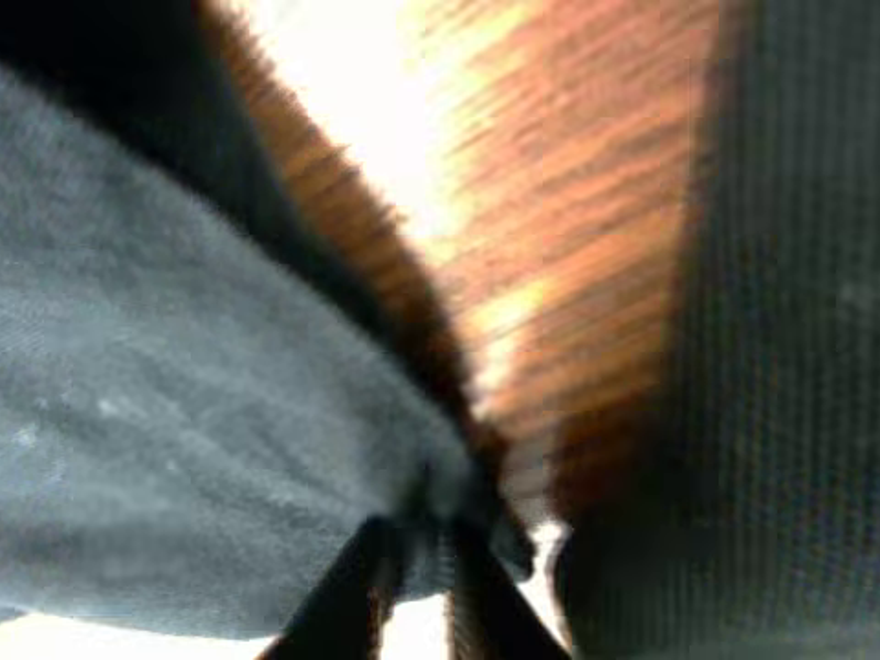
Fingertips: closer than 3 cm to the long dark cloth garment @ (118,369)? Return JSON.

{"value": false}

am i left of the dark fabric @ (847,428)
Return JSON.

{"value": true}

